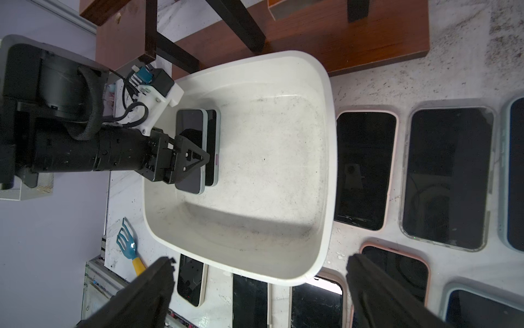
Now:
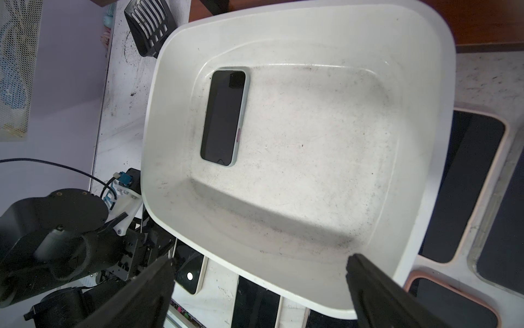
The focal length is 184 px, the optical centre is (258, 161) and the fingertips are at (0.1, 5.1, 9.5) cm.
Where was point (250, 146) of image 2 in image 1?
[227, 166]
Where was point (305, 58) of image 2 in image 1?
[256, 93]
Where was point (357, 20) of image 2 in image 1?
[276, 66]
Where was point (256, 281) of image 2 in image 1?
[237, 272]
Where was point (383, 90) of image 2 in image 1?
[313, 107]
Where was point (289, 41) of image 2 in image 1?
[241, 84]
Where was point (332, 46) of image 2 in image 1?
[270, 83]
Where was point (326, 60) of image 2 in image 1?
[271, 93]
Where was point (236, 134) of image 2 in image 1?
[214, 158]
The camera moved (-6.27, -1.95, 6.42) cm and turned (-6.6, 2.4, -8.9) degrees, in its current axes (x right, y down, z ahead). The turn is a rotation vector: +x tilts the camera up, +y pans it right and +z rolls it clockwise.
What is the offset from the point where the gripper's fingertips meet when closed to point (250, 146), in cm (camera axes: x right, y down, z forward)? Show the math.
Match in image 1: (227, 166)
Lens distortion: small
Without the rotation = (227, 166) rotated by (6.6, -2.4, 8.9) degrees = (220, 139)
Shift in x = 220 − 250 = -30 px
Pixels from centre = 220 − 258 = -38 px
Depth = (focal length × move right − pixels from centre × move ahead) / shift = (184 × (-6.27) − (-38) × 6.42) / (-30) = (-1153.68 − (-243.96)) / (-30) = -909.72 / (-30) = 30.3 cm
Right of the camera ≈ -1.4 cm
Down from the camera ≈ -2.3 cm
Offset = (right, down, depth) − fingertips = (-1.4, -2.3, 30.3) − (0.1, 5.1, 9.5) = (-1.5, -7.4, 20.8) cm
Between the fingers? no
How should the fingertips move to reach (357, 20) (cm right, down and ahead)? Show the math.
Match in image 1: (276, 66)
Lens distortion: small
Without the rotation = (276, 66) rotated by (6.6, -2.4, 8.9) degrees = (286, 42)
Shift in x = 286 − 357 = -71 px
Pixels from centre = 286 − 258 = 28 px
Depth = (focal length × move right − pixels from centre × move ahead) / shift = (184 × (-6.27) − 28 × 6.42) / (-71) = (-1153.68 − 179.76) / (-71) = -1333.44 / (-71) = 18.8 cm
Right of the camera ≈ 10.2 cm
Down from the camera ≈ -13.5 cm
Offset = (right, down, depth) − fingertips = (10.2, -13.5, 18.8) − (0.1, 5.1, 9.5) = (10.1, -18.6, 9.3) cm
Between the fingers? no
